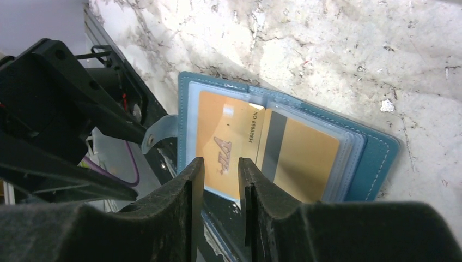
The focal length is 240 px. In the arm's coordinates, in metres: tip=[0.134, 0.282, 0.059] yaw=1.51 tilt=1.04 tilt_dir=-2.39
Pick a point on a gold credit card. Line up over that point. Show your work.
Gold credit card: pixel (230, 120)
Going straight down, the gripper lands at: (260, 150)
Offset right in the image ≈ -0.024 m
Offset up in the image ≈ 0.020 m
Image right, in the arm's axes = (cos(yaw), sin(yaw)) = (cos(1.51), sin(1.51)) = (0.061, 0.998)
Image up, in the arm's axes = (-sin(yaw), cos(yaw)) = (-0.998, 0.061)
Move = offset right × image right + offset up × image up = -0.024 × (0.061, 0.998) + 0.020 × (-0.998, 0.061) = (-0.021, -0.023) m
Target = tip + move = (0.134, 0.282) + (-0.021, -0.023) = (0.113, 0.259) m
Length of the move = √((-0.021)² + (-0.023)²) = 0.031 m
Lined up before the move (within 0.02 m)? 0.031 ≥ 0.02, so no
